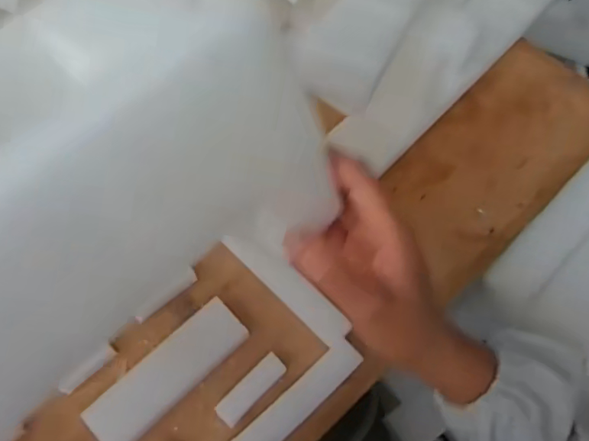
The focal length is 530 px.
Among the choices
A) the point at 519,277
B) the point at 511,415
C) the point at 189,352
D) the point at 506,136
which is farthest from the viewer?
the point at 506,136

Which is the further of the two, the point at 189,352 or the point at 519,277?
the point at 519,277

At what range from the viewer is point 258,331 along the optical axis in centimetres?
55.4

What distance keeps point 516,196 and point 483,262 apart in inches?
3.82

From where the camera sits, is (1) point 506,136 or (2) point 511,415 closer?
(2) point 511,415

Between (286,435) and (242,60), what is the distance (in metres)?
0.41

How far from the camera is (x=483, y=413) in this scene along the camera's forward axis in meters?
0.31

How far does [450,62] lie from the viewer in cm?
64.8

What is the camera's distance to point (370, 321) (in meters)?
0.28

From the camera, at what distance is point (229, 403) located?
0.52 m

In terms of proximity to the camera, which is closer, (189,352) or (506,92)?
(189,352)

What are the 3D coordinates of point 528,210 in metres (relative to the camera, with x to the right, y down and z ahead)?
(0.283, -0.011, 0.647)

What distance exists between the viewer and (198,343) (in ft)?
1.77

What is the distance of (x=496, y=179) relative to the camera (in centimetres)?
66.0

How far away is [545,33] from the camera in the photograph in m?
1.54

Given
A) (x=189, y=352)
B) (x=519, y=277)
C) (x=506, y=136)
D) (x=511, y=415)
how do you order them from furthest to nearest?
(x=506, y=136) → (x=519, y=277) → (x=189, y=352) → (x=511, y=415)

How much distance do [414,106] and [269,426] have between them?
405mm

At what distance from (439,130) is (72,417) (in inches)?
21.32

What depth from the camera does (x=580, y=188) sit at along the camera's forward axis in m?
0.66

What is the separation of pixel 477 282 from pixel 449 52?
0.28 metres

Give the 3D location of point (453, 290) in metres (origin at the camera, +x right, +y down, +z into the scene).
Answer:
(0.182, 0.081, 0.612)

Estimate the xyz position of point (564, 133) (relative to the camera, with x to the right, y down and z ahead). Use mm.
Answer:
(347, -112, 690)

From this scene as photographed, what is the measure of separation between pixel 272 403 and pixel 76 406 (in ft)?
0.63
